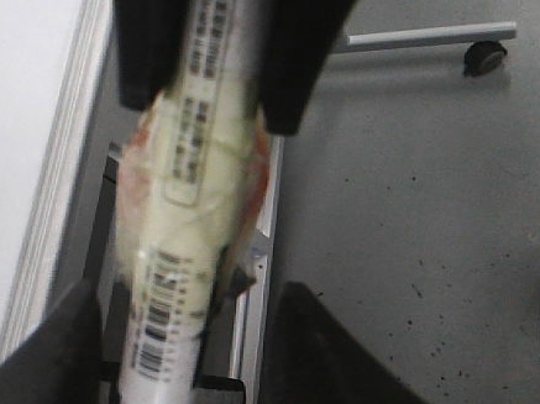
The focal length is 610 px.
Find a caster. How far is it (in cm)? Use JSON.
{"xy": [485, 56], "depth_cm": 107.0}
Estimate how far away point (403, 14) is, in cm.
119.6
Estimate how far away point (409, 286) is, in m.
1.003
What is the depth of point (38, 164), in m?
0.308
